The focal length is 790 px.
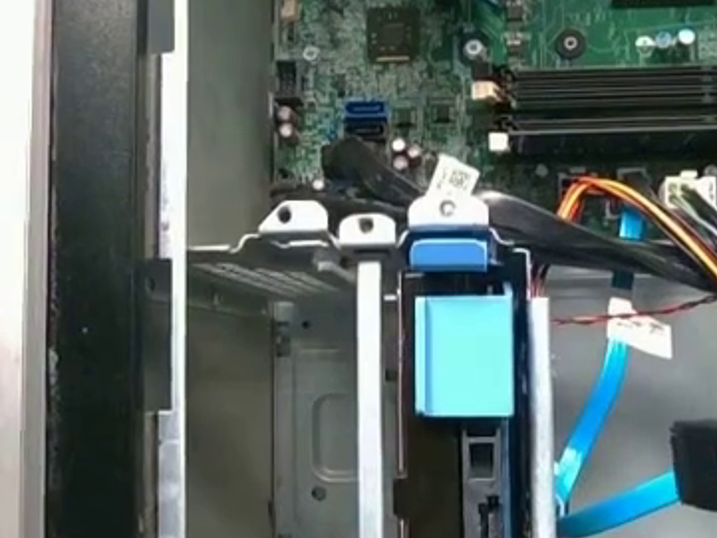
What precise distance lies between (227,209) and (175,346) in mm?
94

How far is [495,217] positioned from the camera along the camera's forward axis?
0.245 meters

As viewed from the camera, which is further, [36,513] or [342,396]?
[36,513]

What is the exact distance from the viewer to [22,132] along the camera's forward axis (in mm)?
369

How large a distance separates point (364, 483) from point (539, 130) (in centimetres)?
17.9

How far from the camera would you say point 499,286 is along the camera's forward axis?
0.177m

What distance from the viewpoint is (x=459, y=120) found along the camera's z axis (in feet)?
1.039

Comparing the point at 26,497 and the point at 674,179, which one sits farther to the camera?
the point at 26,497

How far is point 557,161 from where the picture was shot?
304 millimetres

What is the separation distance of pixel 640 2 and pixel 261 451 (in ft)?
0.759

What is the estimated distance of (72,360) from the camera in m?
0.165

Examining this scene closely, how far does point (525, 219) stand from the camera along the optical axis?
0.242m

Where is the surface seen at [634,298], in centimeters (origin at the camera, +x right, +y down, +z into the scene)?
(10.1, 1.1, 28.1)

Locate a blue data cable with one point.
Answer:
(704, 463)

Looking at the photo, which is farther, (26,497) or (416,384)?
(26,497)

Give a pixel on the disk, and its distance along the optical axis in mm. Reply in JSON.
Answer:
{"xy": [463, 352], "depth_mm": 169}

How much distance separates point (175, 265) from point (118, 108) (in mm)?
34

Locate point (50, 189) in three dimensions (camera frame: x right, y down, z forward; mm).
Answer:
(-63, -16, 170)

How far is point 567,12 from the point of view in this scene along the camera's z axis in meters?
0.315

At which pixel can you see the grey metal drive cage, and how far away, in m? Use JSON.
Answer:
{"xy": [316, 425], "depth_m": 0.326}
